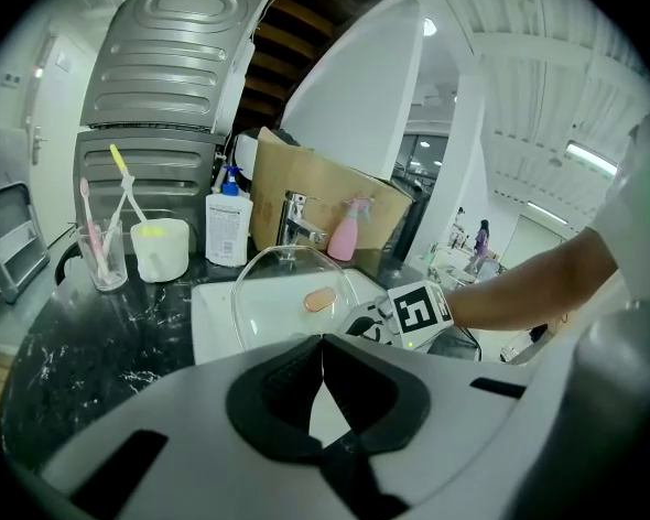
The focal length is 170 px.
**Question:** Which is farther out, the lid @ <292, 298> or pixel <309, 185>? Tell me briefly.
**Answer:** Pixel <309, 185>, I'd say.

**Question:** Which is farther out, pixel <421, 147> or pixel <443, 248>? Tell me briefly.
**Answer:** Pixel <421, 147>, I'd say.

**Question:** Which is farther out, pixel <302, 130> or pixel <302, 160>? Tell me briefly.
**Answer:** Pixel <302, 130>, I'd say.

**Question:** Which is farther out, pixel <171, 264> or pixel <445, 195>? Tell me briefly.
**Answer:** Pixel <445, 195>, I'd say.

